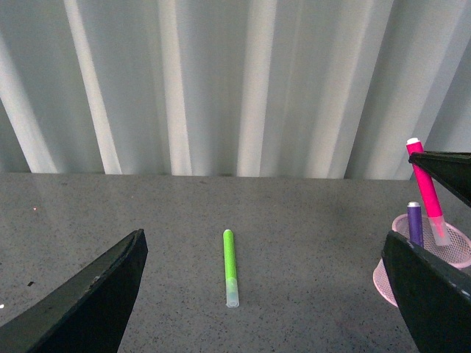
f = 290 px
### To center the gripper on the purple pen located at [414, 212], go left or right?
right

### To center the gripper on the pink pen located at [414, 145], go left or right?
right

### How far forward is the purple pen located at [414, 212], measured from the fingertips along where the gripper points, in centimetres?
22.9

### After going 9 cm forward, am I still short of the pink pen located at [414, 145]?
yes

